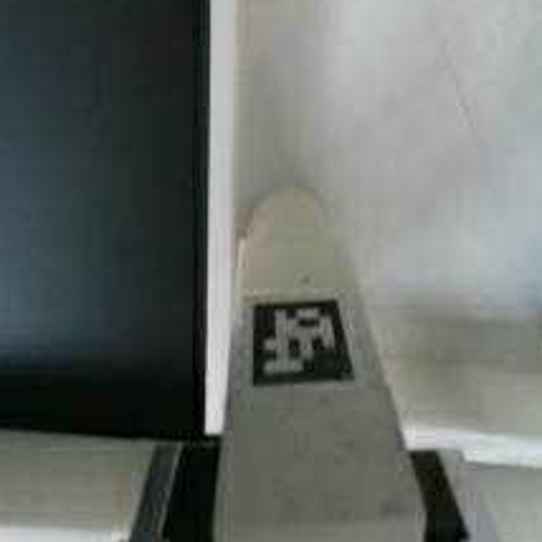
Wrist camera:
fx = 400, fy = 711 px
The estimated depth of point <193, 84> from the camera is 13.5 centimeters.
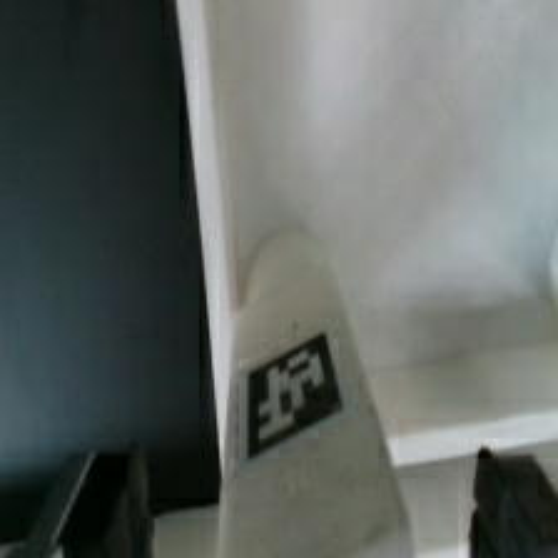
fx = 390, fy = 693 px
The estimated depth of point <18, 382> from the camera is 14.9 centimeters.
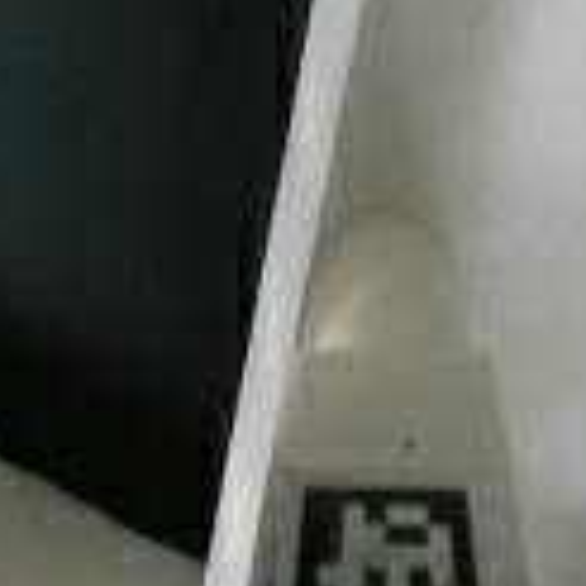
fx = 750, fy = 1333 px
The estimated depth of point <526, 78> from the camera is 13.4 centimeters.
